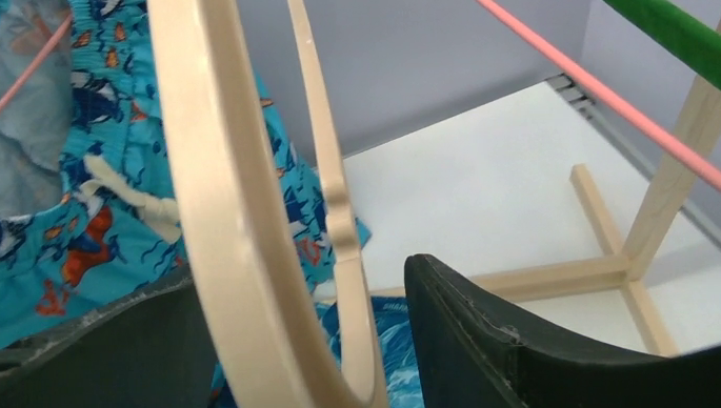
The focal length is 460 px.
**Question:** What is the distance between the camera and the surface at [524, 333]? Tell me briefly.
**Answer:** The camera is separated from the surface at [524, 333] by 3.2 inches.

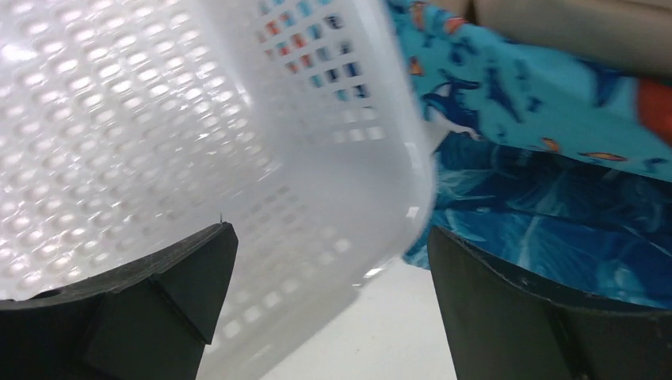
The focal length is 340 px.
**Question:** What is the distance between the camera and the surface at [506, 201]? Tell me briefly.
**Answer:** The camera is separated from the surface at [506, 201] by 10.6 inches.

